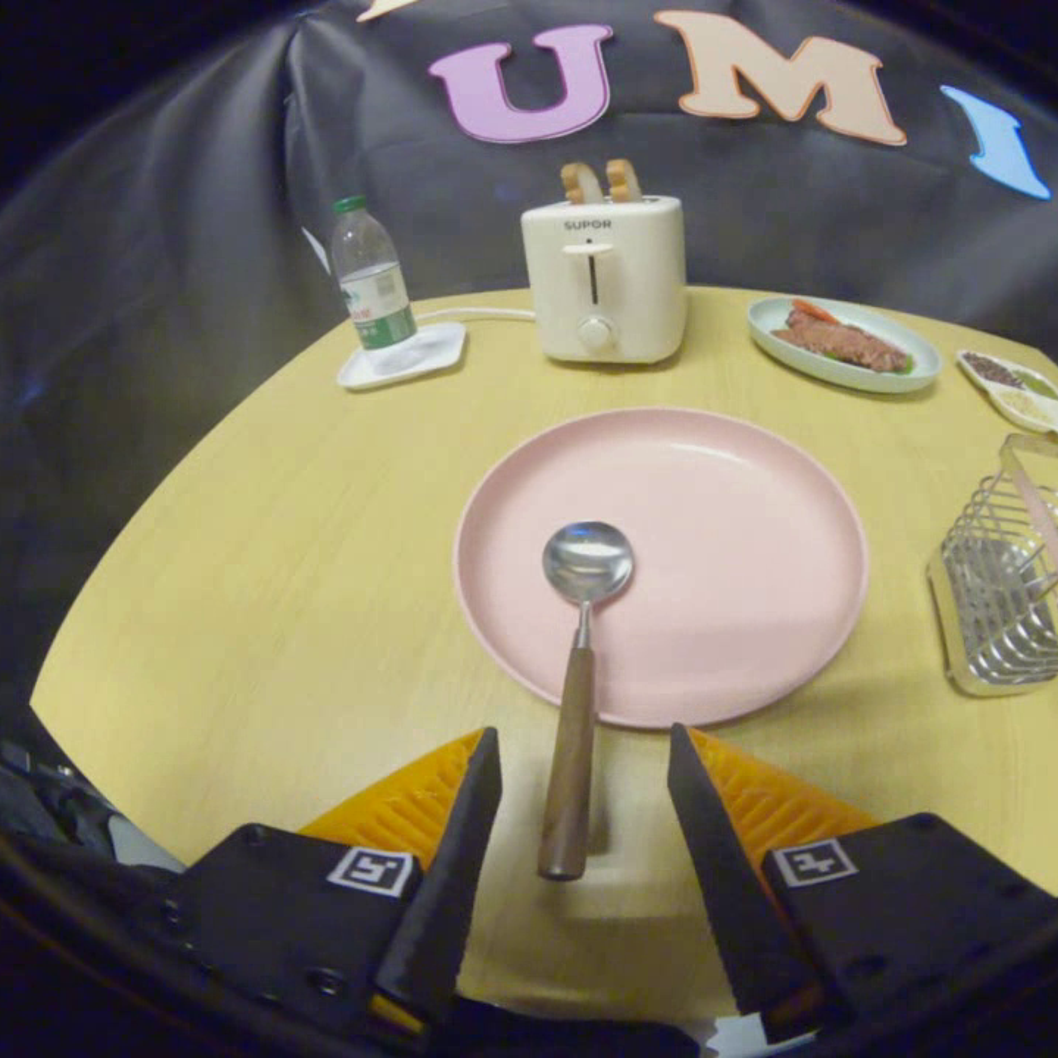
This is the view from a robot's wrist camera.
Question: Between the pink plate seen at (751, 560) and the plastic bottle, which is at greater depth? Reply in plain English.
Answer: The plastic bottle is more distant.

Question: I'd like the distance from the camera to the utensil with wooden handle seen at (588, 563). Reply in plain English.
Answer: Looks like 237 mm.

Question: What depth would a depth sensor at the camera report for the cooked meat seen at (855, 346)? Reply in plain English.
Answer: I'd estimate 339 mm.

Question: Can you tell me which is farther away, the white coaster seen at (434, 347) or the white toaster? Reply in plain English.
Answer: I'd go with the white coaster.

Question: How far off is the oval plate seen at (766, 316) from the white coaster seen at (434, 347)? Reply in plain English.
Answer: Roughly 374 mm in a straight line.

